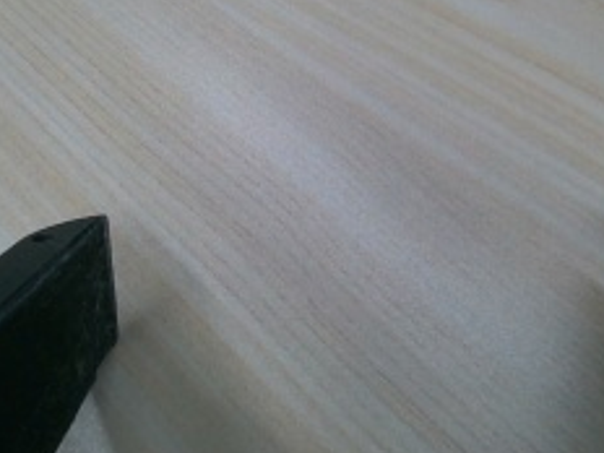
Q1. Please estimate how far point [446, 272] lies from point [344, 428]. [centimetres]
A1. About 3.3 centimetres.

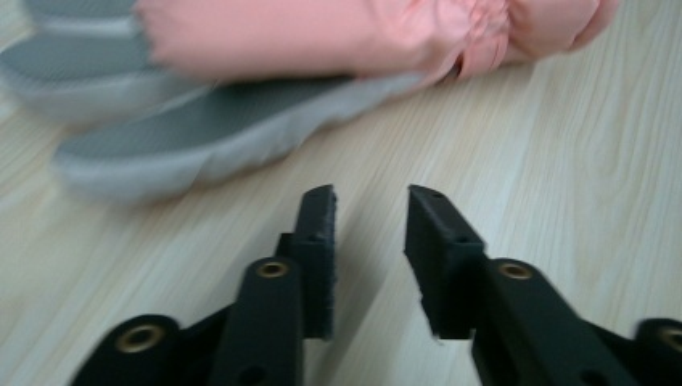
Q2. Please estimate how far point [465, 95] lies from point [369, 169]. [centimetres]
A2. About 6.1 centimetres.

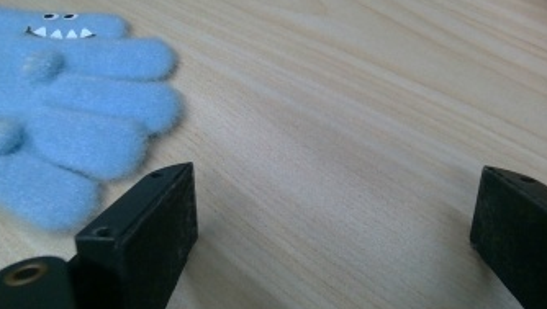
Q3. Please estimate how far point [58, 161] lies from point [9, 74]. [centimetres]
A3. About 3.9 centimetres.

